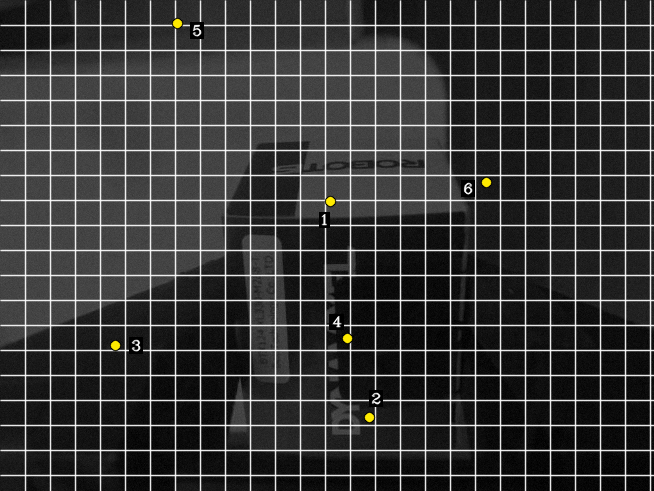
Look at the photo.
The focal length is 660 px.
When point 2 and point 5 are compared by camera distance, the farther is point 5.
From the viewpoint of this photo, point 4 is 13.7 centimeters away.
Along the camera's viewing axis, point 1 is 13.3 centimeters out.
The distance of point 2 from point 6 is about 25.2 centimeters.
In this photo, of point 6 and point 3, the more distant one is point 6.
